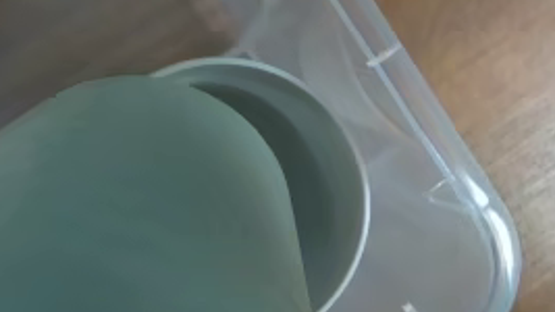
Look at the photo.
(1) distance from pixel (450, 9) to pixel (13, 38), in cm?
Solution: Just about 18.0cm.
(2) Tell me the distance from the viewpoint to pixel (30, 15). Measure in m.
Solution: Roughly 0.270m.
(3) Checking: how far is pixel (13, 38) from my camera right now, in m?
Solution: Estimated at 0.271m.
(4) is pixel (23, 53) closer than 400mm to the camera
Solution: Yes.
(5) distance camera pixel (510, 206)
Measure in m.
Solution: I'd say 0.303m.
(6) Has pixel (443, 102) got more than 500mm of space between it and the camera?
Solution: No.
